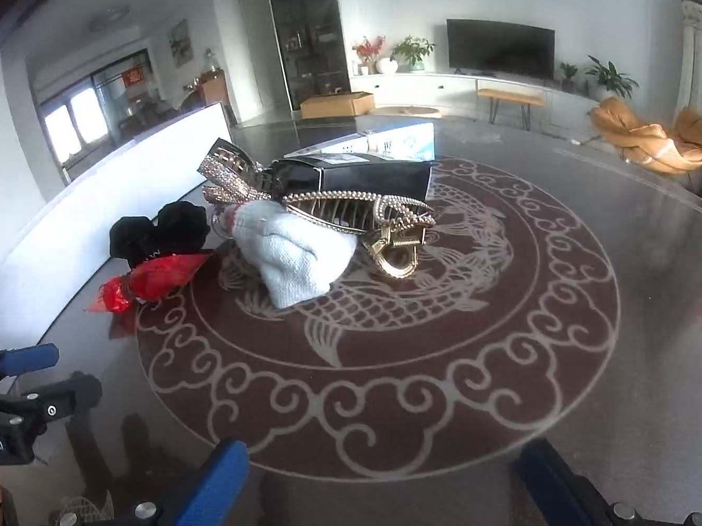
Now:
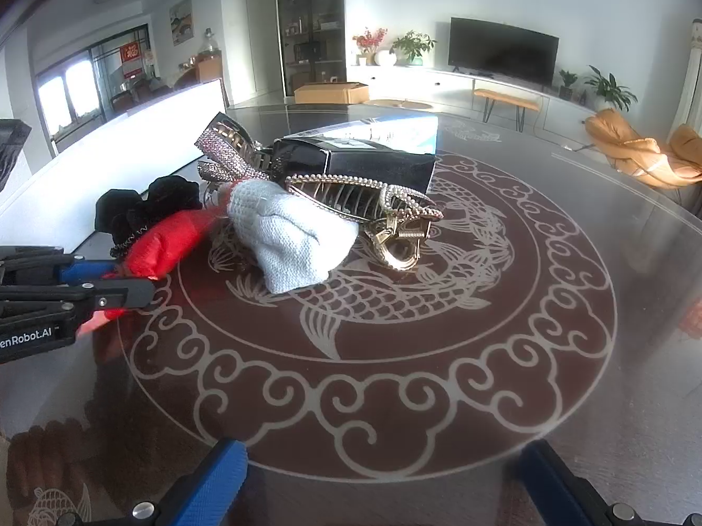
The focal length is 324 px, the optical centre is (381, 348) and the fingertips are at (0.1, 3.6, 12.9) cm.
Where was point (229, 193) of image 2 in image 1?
[233, 216]
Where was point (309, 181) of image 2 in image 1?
[304, 200]
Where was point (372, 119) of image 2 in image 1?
[368, 131]
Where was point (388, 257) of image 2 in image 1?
[385, 266]
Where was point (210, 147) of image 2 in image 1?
[212, 173]
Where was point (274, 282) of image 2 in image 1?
[278, 297]
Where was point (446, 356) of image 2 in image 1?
[443, 358]
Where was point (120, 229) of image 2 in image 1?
[134, 254]
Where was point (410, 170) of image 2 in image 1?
[405, 179]
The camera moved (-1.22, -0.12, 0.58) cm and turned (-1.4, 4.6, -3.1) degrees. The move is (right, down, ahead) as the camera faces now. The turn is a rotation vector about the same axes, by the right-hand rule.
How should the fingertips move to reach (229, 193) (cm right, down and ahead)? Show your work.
In image 1: (233, 216)
Lens distortion: too large to triangulate
Depth ≈ 16.2 cm
Right of the camera ≈ -9.1 cm
Down from the camera ≈ -9.2 cm
Offset = (right, down, depth) - fingertips = (-9.1, -9.2, 16.2) - (0.1, 3.6, 12.9) = (-9.2, -12.8, 3.3) cm
If I closed now, would that point be between the fingertips? no
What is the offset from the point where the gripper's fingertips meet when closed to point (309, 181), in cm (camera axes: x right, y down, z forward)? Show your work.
In image 1: (304, 200)
Lens distortion: large, but it mostly cancels out here
Without the rotation = (304, 200) rotated by (1.4, -4.6, 3.1) degrees = (284, 182)
Shift in x = 284 - 309 = -25 px
Pixels from centre = 284 - 381 = -97 px
Depth = (focal length × move right - pixels from centre × move ahead) / shift = (324 × (-1.22) - (-97) × 0.58) / (-25) = (-395.28 - (-56.26)) / (-25) = -339.02 / (-25) = 13.6 cm
Right of the camera ≈ -3.4 cm
Down from the camera ≈ -7.9 cm
Offset = (right, down, depth) - fingertips = (-3.4, -7.9, 13.6) - (0.1, 3.6, 12.9) = (-3.5, -11.5, 0.7) cm
If I closed now, would that point be between the fingertips? no
